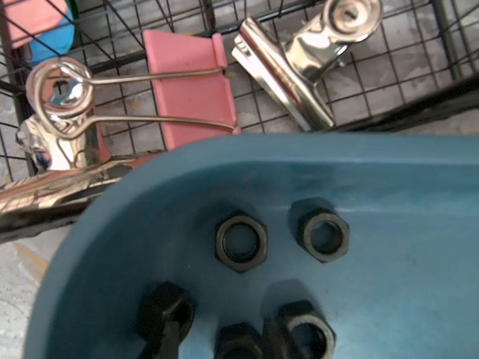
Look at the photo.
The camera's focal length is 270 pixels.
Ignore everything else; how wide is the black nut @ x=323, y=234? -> Somewhere near 2.1 cm.
